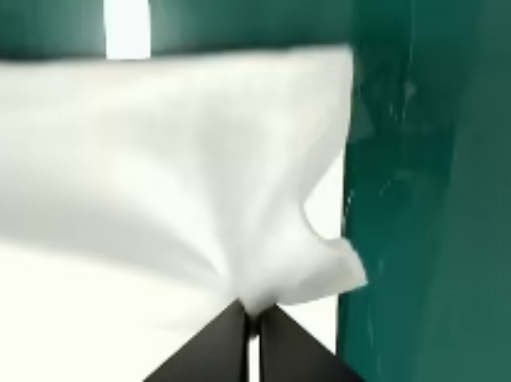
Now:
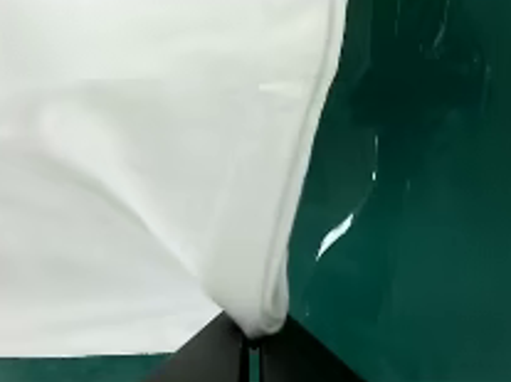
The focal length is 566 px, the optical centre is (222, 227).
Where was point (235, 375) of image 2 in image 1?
on the gripper
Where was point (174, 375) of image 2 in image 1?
on the gripper
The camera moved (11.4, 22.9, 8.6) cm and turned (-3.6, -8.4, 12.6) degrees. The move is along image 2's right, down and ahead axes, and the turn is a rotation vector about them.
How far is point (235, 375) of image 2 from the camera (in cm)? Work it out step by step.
In image 1: it moves with the camera, so can't triangulate
Depth by eye ≈ 11.5 cm
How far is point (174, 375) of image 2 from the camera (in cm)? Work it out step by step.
In image 1: it moves with the camera, so can't triangulate
Depth by eye ≈ 11.4 cm
